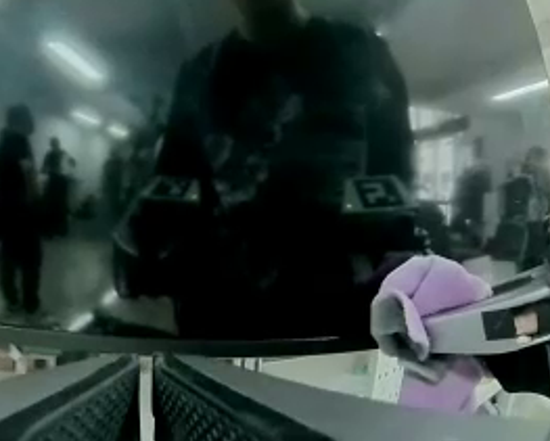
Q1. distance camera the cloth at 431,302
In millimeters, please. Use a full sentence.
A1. Along the camera's viewing axis, the cloth at 431,302 is 242 mm out.

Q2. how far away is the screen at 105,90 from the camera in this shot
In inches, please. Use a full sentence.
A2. The screen at 105,90 lies at roughly 7.4 in from the camera.

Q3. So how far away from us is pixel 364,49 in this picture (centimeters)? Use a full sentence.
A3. Pixel 364,49 sits 24.7 cm from the camera.

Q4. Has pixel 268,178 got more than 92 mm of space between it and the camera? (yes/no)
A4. yes

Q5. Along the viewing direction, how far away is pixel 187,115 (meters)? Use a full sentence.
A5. Pixel 187,115 is at a depth of 0.202 m.

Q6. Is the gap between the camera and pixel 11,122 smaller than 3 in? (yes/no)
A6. no

